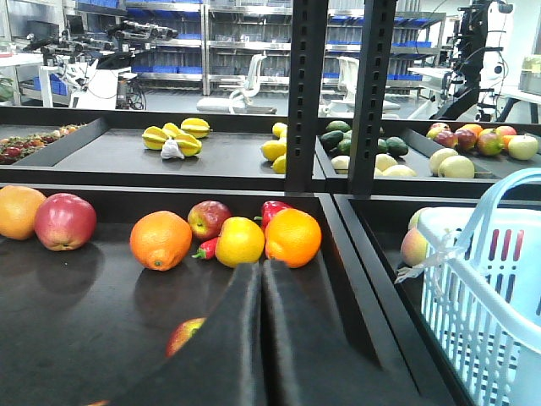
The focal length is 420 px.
**Question:** For this image, determine the depth of pixel <331, 367>. (Unit: millimeters) Roughly is fine. Write numbers in words.
**Answer:** sixty-seven millimetres

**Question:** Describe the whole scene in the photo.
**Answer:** Fruit and vegetables are laid out in dark, shallow trays, with a plastic container on the right. Behind them is a bright room with metal shelves holding blue bins, some white chairs and what looks like a black robot arm.

**Question:** Pixel <287, 277> is it farther from camera than pixel <474, 329>? True or false?
**Answer:** false

**Question:** Is it pixel <492, 42> or the basket at pixel <499, 280> that's closer to the camera?
**Answer:** the basket at pixel <499, 280>

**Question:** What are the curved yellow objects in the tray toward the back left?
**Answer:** They are bananas.

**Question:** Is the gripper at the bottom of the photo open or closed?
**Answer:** It looks closed.

**Question:** How much further from the camera does pixel <106, 117> appear to be than pixel <248, 271>? (Unit: millimeters) Roughly is fine. Write numbers in words.
**Answer:** one thousand four hundred sixty-four millimetres

